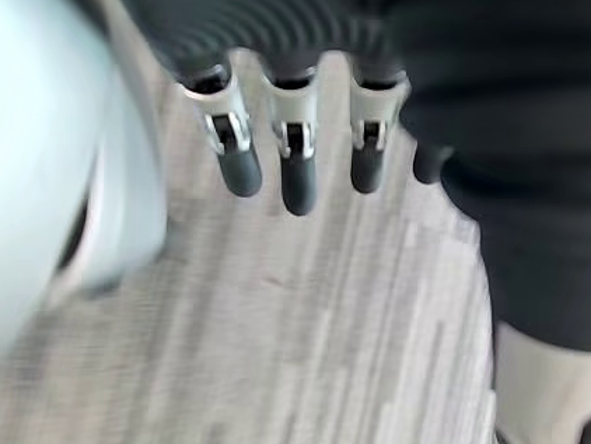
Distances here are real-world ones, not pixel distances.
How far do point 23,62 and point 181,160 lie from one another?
18.84 inches

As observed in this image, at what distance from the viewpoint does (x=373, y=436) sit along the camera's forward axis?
75.8cm

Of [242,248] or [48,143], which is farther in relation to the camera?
[242,248]

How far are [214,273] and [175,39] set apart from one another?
566 mm

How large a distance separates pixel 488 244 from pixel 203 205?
0.600 m

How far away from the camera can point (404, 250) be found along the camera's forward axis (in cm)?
82.1

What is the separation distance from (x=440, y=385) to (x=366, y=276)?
0.310 m

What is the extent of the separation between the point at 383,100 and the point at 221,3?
0.296 feet

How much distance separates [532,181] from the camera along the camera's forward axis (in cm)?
5.3

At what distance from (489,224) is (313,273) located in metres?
0.665

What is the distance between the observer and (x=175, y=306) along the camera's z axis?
1.999 ft

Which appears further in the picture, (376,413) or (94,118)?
(376,413)

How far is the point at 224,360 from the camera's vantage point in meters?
0.635

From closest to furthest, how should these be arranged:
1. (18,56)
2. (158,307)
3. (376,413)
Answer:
(18,56), (158,307), (376,413)

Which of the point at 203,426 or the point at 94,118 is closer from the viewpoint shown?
the point at 94,118

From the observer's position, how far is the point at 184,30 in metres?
0.088

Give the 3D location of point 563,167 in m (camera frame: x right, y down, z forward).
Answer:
(0.033, -0.007, 0.050)

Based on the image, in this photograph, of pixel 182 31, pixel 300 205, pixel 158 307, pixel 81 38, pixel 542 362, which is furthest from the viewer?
pixel 158 307

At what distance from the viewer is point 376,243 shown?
2.589 ft

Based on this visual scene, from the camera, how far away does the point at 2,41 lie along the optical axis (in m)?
0.154

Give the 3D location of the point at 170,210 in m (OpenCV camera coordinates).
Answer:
(-0.172, -0.013, 0.617)

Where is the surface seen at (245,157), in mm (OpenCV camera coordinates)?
(-21, -27, 191)

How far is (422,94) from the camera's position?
0.063 metres
